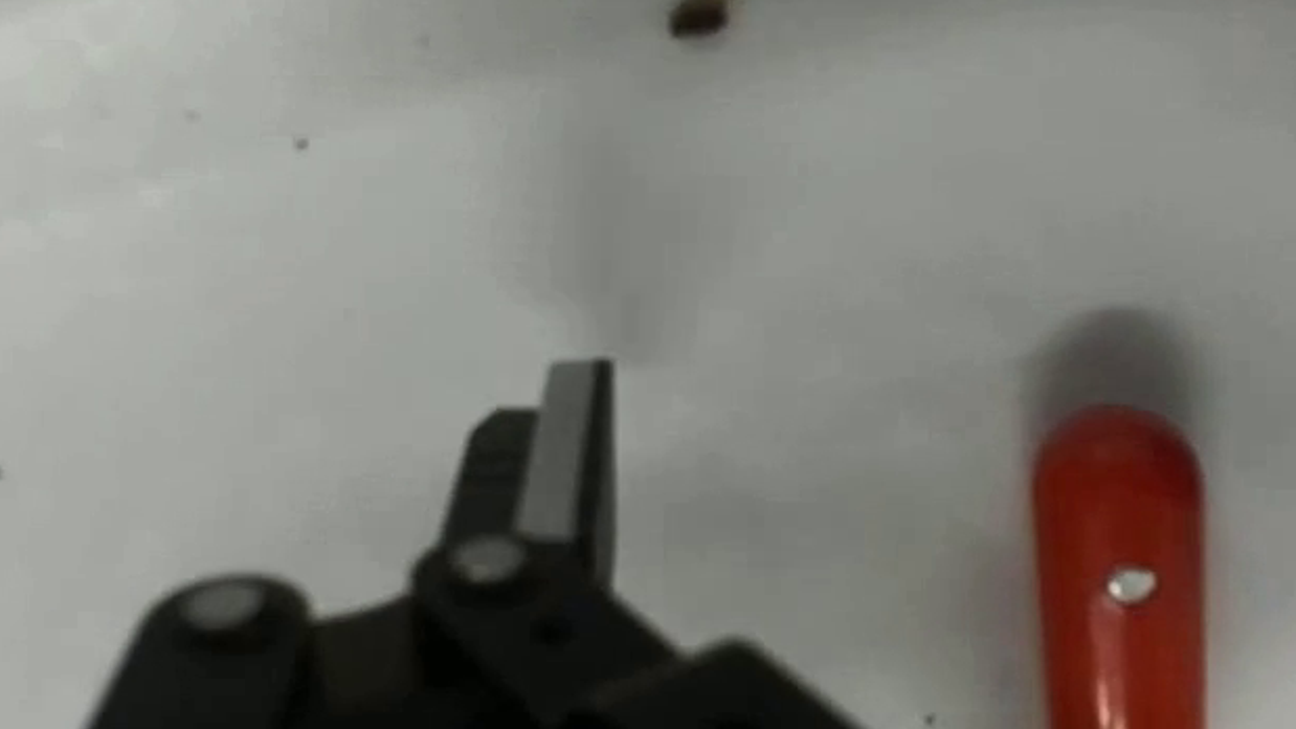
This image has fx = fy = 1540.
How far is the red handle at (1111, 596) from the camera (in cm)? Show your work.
Real size ≈ 1.7 cm
Opposite edges: (1040, 597), (1201, 595)
Apparent size = sqrt((1201 - 1040)^2 + (597 - 595)^2) = 161 px
Depth = focal length * real size / apparent size = 1540 * 1.7 / 161 = 16.3 cm
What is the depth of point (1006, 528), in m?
0.180
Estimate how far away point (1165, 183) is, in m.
0.170
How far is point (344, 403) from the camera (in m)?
0.178
